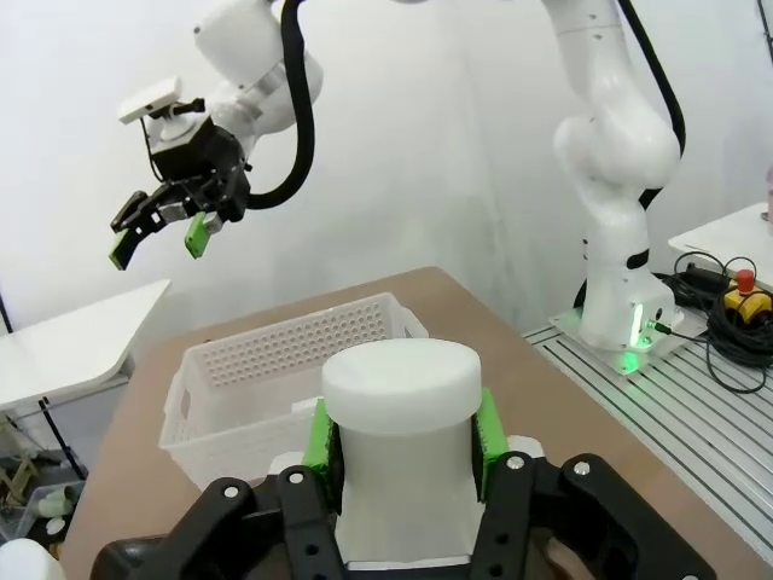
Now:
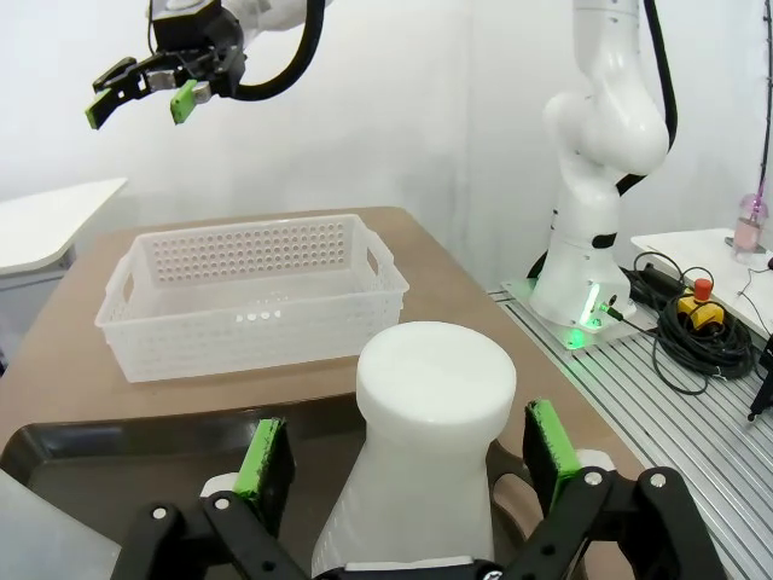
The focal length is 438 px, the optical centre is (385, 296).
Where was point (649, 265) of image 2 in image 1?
[690, 265]
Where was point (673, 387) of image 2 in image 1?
[731, 388]
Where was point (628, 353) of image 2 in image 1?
[682, 364]
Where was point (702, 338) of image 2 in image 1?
[753, 331]
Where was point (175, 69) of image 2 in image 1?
[183, 200]
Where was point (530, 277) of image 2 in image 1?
[576, 306]
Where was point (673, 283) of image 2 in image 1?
[716, 277]
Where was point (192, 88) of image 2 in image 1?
[203, 221]
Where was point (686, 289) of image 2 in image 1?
[731, 281]
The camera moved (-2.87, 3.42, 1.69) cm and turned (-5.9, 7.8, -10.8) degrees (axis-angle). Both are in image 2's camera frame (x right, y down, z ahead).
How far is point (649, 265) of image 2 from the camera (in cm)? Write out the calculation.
In image 1: (690, 265)
Lens distortion: too large to triangulate
Estimated depth ≈ 89.4 cm
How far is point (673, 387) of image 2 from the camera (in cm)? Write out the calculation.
In image 1: (731, 388)
Lens distortion: too large to triangulate
Estimated depth ≈ 59.5 cm
